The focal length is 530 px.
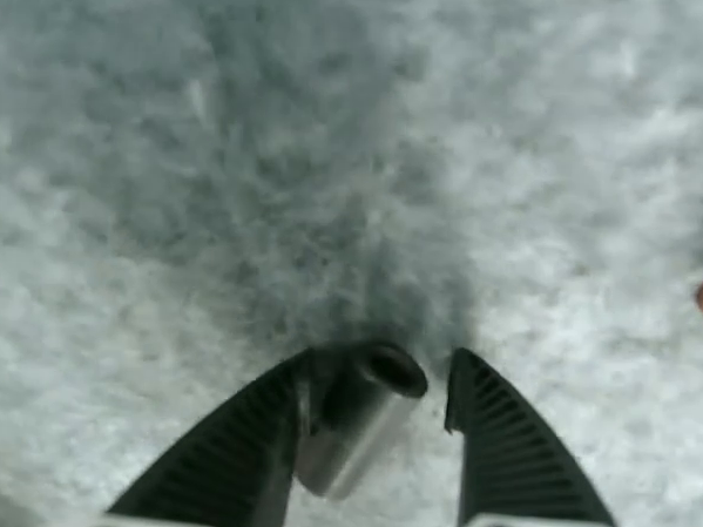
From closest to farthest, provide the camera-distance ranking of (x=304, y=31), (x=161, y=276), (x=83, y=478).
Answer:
(x=304, y=31), (x=161, y=276), (x=83, y=478)

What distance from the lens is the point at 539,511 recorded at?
8.0 centimetres

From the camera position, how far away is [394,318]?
11.3 centimetres

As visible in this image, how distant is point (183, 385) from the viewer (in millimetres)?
122

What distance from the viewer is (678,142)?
9.6cm

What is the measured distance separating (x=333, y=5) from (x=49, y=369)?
0.323 feet

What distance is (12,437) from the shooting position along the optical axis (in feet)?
0.427

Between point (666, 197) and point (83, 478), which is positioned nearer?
point (666, 197)

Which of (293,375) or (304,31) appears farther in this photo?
(293,375)

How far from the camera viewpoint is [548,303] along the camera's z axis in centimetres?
11.1

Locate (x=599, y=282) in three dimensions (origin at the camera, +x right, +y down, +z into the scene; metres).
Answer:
(0.051, 0.004, 0.109)

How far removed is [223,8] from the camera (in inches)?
3.47

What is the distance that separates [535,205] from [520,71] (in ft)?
0.083

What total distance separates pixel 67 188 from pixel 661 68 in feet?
0.360

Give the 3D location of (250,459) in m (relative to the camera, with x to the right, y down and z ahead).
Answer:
(-0.017, 0.034, 0.091)

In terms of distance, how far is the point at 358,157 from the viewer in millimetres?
98

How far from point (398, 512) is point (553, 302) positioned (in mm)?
71

